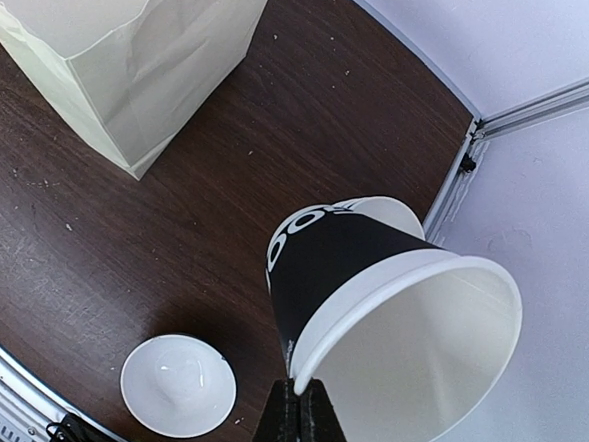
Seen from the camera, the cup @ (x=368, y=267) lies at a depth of ten centimetres.
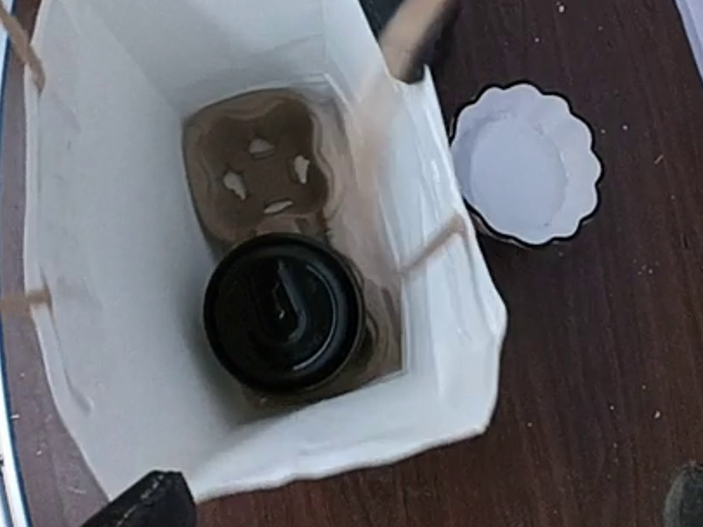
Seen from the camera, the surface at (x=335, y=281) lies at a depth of thirty-two centimetres.
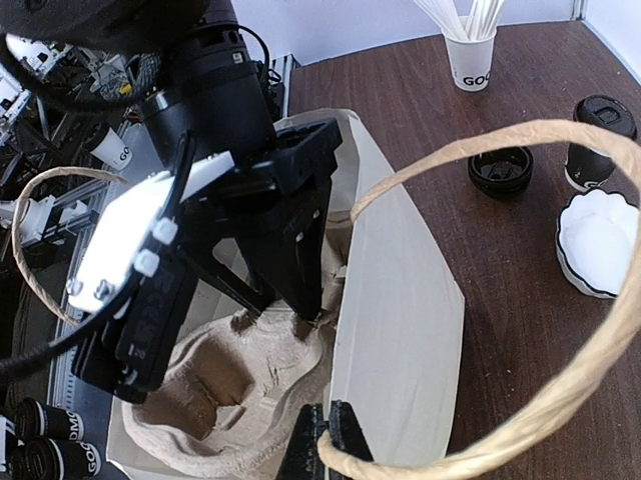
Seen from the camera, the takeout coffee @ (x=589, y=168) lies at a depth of thirty-three centimetres.
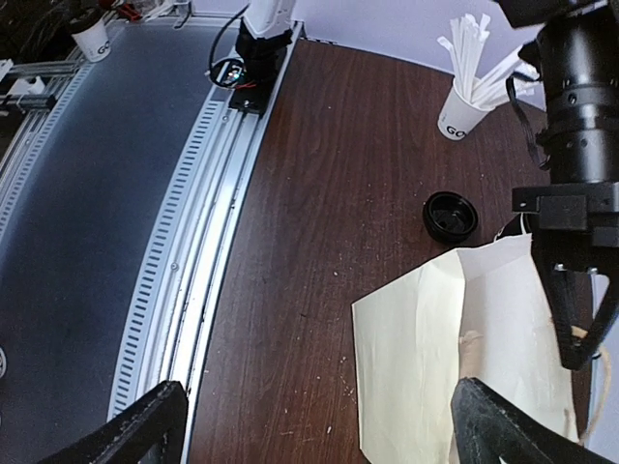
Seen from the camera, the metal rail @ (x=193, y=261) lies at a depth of forty-five centimetres.
